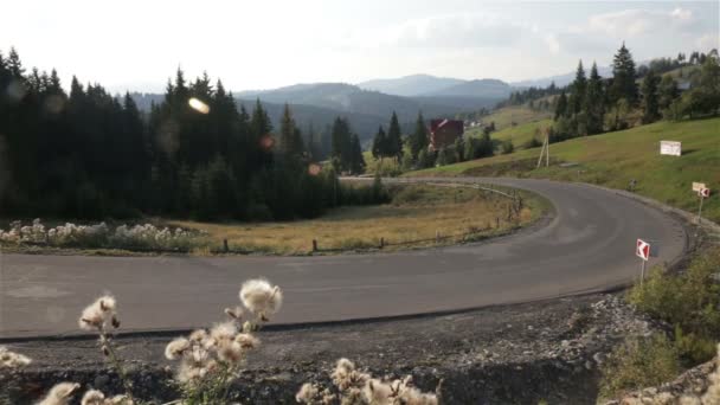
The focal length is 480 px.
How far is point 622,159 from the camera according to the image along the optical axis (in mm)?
52969

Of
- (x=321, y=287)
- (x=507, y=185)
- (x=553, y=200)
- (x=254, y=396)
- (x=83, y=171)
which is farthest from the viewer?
(x=507, y=185)

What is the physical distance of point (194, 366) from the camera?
291 centimetres

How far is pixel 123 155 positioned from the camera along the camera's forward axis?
49031 millimetres

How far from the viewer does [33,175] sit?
132 feet

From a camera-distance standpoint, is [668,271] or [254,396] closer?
[254,396]

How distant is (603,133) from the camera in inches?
3118

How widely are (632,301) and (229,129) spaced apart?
4854 centimetres

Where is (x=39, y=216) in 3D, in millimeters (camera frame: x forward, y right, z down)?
(36344, -24387, 1037)

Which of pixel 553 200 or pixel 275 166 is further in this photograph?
pixel 275 166

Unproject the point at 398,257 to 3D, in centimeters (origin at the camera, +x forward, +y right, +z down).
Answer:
(1836, 148, 212)

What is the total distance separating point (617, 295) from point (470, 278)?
4311 millimetres

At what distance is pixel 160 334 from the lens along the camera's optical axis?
11000mm

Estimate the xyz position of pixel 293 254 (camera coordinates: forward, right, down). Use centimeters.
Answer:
(1878, -263, 203)

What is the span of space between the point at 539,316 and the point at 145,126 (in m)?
51.5

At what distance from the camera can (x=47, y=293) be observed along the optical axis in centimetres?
1334

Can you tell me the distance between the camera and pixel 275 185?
172 ft

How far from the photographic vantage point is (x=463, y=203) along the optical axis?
47.2 metres

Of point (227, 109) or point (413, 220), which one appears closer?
point (413, 220)

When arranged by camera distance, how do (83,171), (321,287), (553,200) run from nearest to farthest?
(321,287) < (553,200) < (83,171)

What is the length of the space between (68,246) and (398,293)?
13614mm

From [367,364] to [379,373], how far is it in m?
0.42

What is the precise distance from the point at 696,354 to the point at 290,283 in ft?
34.4
